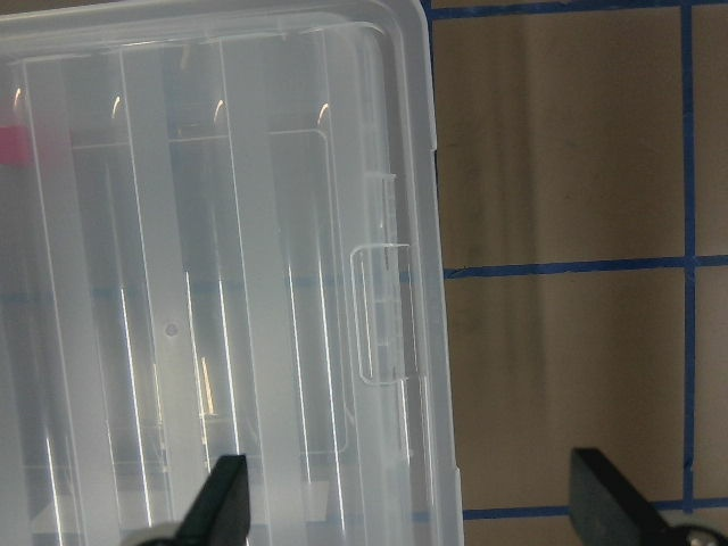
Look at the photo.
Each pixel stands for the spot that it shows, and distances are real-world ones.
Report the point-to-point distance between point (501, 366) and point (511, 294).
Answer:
2.8 inches
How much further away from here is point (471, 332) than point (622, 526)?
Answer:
15.5 inches
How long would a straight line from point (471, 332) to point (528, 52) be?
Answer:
10.4 inches
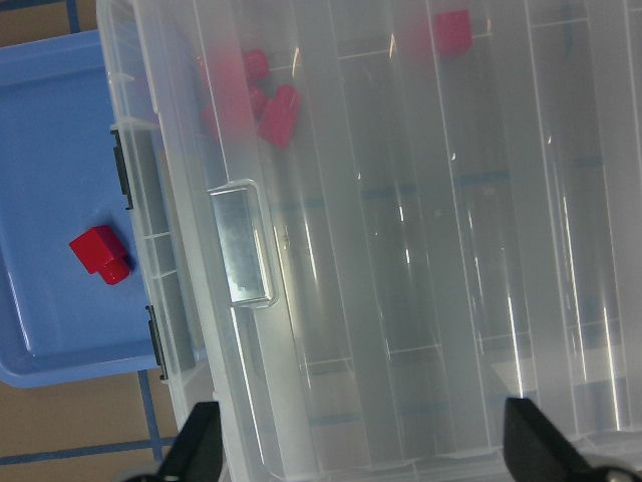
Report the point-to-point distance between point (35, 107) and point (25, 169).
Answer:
2.5 inches
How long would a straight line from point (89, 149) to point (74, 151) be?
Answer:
0.6 inches
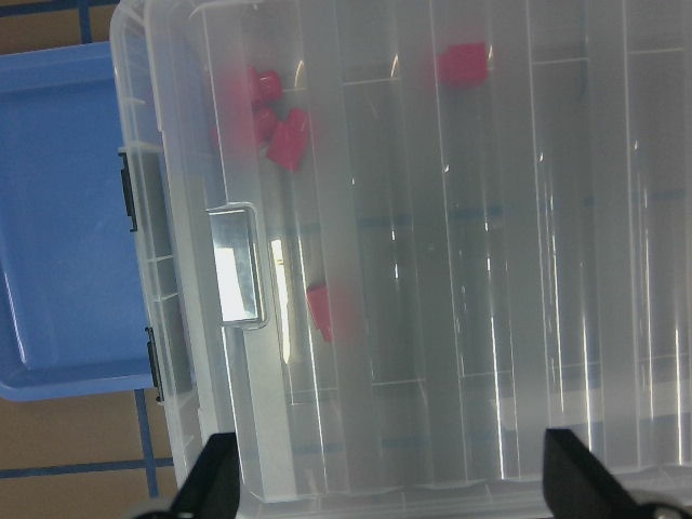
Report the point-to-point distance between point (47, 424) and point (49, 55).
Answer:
14.8 inches
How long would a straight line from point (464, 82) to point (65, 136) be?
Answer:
15.6 inches
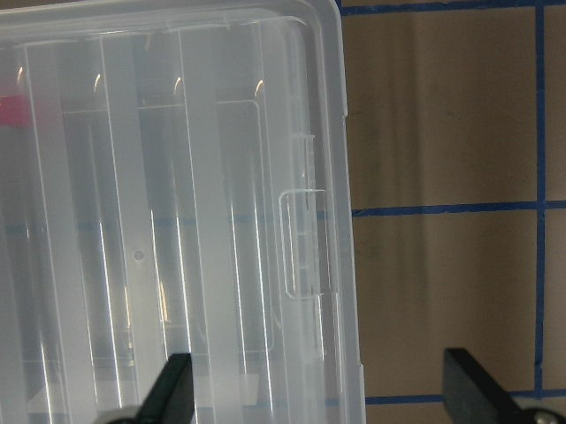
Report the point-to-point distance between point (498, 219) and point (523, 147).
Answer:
3.6 inches
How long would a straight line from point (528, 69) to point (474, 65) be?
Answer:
2.5 inches
